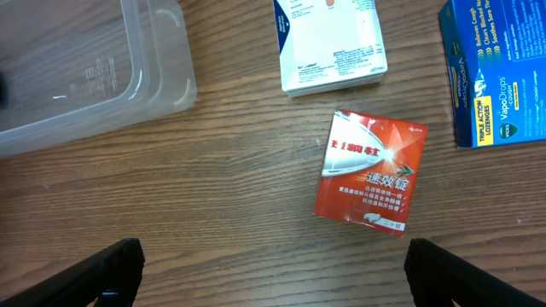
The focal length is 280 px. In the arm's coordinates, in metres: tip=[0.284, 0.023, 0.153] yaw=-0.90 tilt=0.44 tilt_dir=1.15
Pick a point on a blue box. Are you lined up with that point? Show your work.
Blue box: at (493, 29)
Spot straight below the gripper: (308, 183)
Offset right in the picture ≈ 0.128 m
Offset up in the picture ≈ 0.117 m
Picture right, in the arm's axes = (cos(yaw), sin(yaw)) = (cos(-0.90), sin(-0.90)) = (0.622, -0.783)
Picture up, in the arm's axes = (-sin(yaw), cos(yaw)) = (0.783, 0.622)
Move = offset right · picture right + offset up · picture up = 0.128 · (0.622, -0.783) + 0.117 · (0.783, 0.622) = (0.171, -0.027) m
Target = tip + move = (0.284, 0.023) + (0.171, -0.027) = (0.455, -0.004) m
Length of the move = √(0.171² + (-0.027)²) = 0.173 m
Lined up (within 0.02 m)? 0.173 ≥ 0.02, so no
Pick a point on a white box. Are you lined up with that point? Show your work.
White box: at (328, 30)
Spot straight below the gripper: (308, 183)
Offset right in the picture ≈ 0.017 m
Offset up in the picture ≈ 0.123 m
Picture right, in the arm's axes = (cos(yaw), sin(yaw)) = (cos(-0.90), sin(-0.90)) = (0.622, -0.783)
Picture up, in the arm's axes = (-sin(yaw), cos(yaw)) = (0.783, 0.622)
Move = offset right · picture right + offset up · picture up = 0.017 · (0.622, -0.783) + 0.123 · (0.783, 0.622) = (0.107, 0.063) m
Target = tip + move = (0.284, 0.023) + (0.107, 0.063) = (0.391, 0.086) m
Length of the move = √(0.107² + 0.063²) = 0.124 m
Lined up (within 0.02 m)? 0.124 ≥ 0.02, so no
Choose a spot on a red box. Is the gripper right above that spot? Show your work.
Red box: at (376, 144)
Spot straight below the gripper: (308, 183)
Offset right in the picture ≈ 0.053 m
Offset up in the picture ≈ 0.037 m
Picture right, in the arm's axes = (cos(yaw), sin(yaw)) = (cos(-0.90), sin(-0.90)) = (0.622, -0.783)
Picture up, in the arm's axes = (-sin(yaw), cos(yaw)) = (0.783, 0.622)
Move = offset right · picture right + offset up · picture up = 0.053 · (0.622, -0.783) + 0.037 · (0.783, 0.622) = (0.062, -0.018) m
Target = tip + move = (0.284, 0.023) + (0.062, -0.018) = (0.346, 0.005) m
Length of the move = √(0.062² + (-0.018)²) = 0.065 m
Lined up (within 0.02 m)? 0.065 ≥ 0.02, so no
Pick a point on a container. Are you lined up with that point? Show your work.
Container: at (97, 67)
Spot straight below the gripper: (308, 183)
Offset right in the picture ≈ -0.235 m
Offset up in the picture ≈ 0.117 m
Picture right, in the arm's axes = (cos(yaw), sin(yaw)) = (cos(-0.90), sin(-0.90)) = (0.622, -0.783)
Picture up, in the arm's axes = (-sin(yaw), cos(yaw)) = (0.783, 0.622)
Move = offset right · picture right + offset up · picture up = -0.235 · (0.622, -0.783) + 0.117 · (0.783, 0.622) = (-0.055, 0.257) m
Target = tip + move = (0.284, 0.023) + (-0.055, 0.257) = (0.229, 0.280) m
Length of the move = √((-0.055)² + 0.257²) = 0.263 m
Lined up (within 0.02 m)? 0.263 ≥ 0.02, so no
